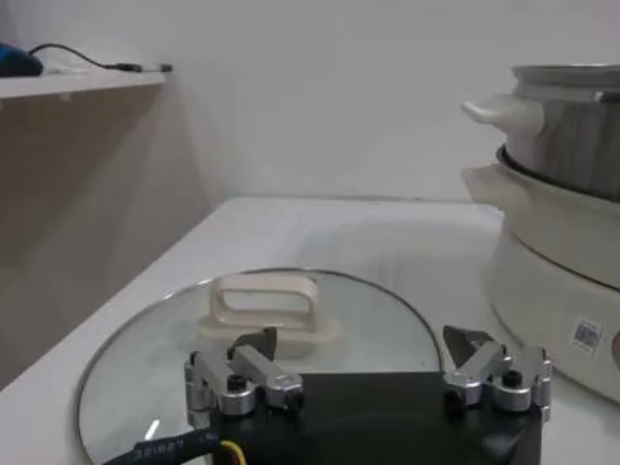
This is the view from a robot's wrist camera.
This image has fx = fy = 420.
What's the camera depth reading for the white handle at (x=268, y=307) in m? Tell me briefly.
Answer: 0.369 metres, roughly.
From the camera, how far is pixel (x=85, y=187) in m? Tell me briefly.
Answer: About 0.805 metres.
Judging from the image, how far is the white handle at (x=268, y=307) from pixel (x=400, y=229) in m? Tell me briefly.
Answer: Roughly 0.289 metres.
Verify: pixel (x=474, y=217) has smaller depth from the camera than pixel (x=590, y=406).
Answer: No.
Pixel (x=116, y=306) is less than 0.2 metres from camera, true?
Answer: No.
